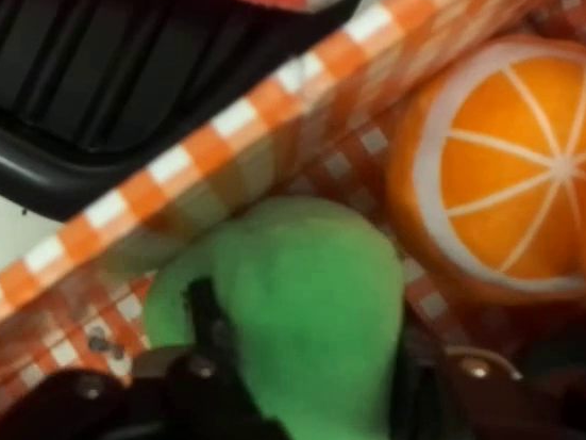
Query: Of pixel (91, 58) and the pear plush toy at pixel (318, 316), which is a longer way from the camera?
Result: pixel (91, 58)
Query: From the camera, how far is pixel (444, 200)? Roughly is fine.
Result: 16 cm
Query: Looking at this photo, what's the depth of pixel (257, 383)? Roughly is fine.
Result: 14 cm
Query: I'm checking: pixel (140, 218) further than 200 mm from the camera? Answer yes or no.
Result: no
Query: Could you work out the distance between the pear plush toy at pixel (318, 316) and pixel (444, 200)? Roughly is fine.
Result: 4 cm
